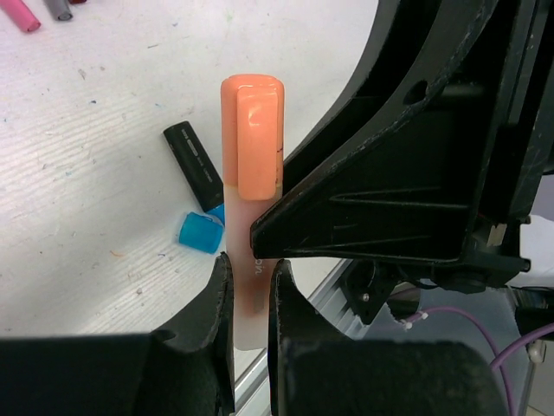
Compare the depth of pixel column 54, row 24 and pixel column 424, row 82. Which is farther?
pixel column 54, row 24
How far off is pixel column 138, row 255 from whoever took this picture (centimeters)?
24.9
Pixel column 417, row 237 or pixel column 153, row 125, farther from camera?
pixel column 153, row 125
